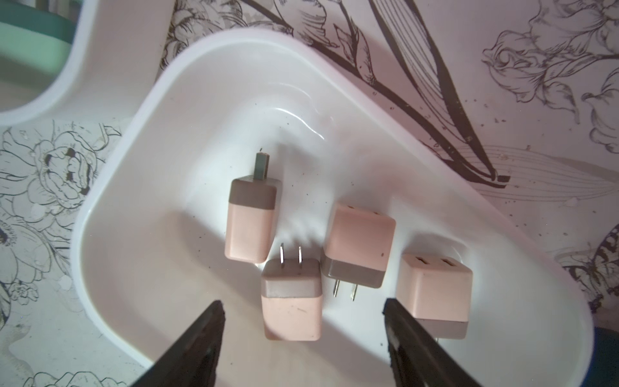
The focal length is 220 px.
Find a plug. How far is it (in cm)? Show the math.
Location: (291, 281)
Edge pixels: (261, 292), (321, 292)
Apparent span = 321 - 261 = 60 px
True span ≈ 4.0 cm
Depth = focal length · true span / apparent span = 220 · 4.0 / 60 = 14.7 cm
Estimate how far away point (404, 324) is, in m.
0.081
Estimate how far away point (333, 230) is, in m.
0.138
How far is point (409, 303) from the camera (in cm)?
14.5
